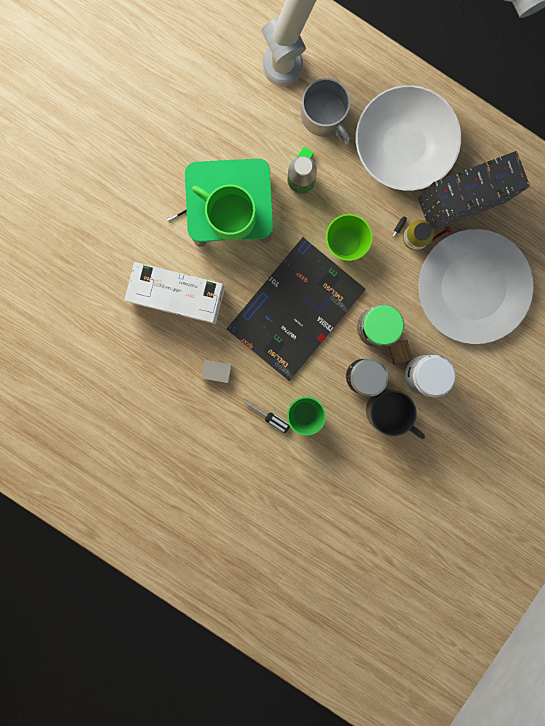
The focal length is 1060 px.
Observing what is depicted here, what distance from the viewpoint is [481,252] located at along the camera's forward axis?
196.4cm

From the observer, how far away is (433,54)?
2766mm

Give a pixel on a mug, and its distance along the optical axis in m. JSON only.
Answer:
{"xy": [228, 210], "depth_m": 1.857}

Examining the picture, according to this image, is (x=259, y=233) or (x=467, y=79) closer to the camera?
(x=259, y=233)

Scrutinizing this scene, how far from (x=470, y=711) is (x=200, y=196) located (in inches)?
40.94

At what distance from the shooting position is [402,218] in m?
1.961

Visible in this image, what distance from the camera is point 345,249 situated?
196.5 cm

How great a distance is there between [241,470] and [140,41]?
0.816 metres

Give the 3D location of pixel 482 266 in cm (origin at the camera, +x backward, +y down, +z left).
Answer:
(-196.6, -17.9, -38.7)

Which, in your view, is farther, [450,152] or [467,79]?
[467,79]

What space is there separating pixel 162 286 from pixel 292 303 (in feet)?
0.806

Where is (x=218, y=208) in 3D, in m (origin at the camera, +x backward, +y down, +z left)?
(-1.857, -0.269, 0.095)

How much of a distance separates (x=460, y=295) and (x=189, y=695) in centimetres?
140.0

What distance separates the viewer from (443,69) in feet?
9.077

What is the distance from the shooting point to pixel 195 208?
6.104 ft

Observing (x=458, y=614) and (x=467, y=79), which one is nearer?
(x=458, y=614)

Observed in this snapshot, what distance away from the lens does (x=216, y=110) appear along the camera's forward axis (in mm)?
1968

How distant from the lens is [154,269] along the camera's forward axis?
6.147 feet
